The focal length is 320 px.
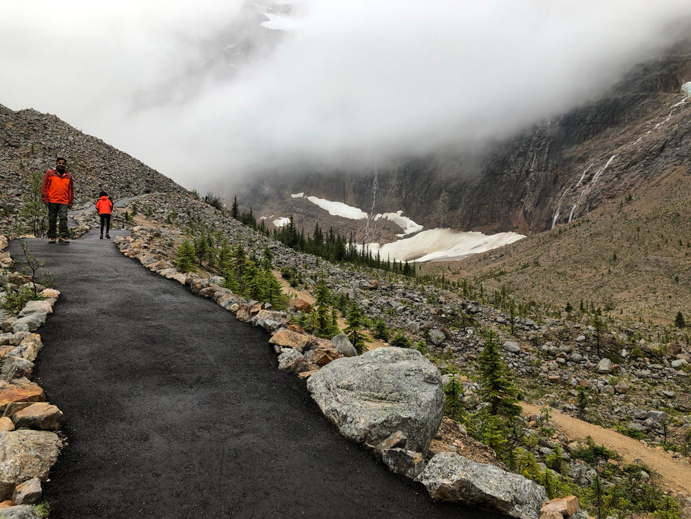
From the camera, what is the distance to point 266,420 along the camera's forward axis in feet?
18.6

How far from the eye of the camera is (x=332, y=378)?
6.65 m

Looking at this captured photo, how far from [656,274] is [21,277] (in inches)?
3071

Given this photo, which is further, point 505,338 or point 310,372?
point 505,338

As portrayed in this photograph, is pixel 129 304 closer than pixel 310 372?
No

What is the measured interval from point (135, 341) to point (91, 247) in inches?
468

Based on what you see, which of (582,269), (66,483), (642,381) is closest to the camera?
(66,483)

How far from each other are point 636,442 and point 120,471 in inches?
664

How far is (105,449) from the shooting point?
446 cm

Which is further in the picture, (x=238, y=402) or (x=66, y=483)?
(x=238, y=402)

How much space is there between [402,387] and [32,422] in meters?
5.61

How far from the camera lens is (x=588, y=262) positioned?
227 feet

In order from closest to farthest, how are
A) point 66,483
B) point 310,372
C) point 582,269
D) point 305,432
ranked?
1. point 66,483
2. point 305,432
3. point 310,372
4. point 582,269

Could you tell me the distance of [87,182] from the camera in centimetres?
3882

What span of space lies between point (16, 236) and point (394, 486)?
21.6 meters

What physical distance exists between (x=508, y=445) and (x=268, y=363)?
770 centimetres

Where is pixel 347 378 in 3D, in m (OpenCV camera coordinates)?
(0.05, 2.38, 6.44)

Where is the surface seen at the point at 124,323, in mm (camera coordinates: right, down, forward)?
(-5758, 1680, 8395)

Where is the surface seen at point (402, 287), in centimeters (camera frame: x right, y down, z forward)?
(569, 278, 3193)

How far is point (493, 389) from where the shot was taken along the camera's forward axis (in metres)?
11.8

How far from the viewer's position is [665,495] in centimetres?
923

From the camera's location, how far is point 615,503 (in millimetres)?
9006

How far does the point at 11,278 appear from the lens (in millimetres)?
9169
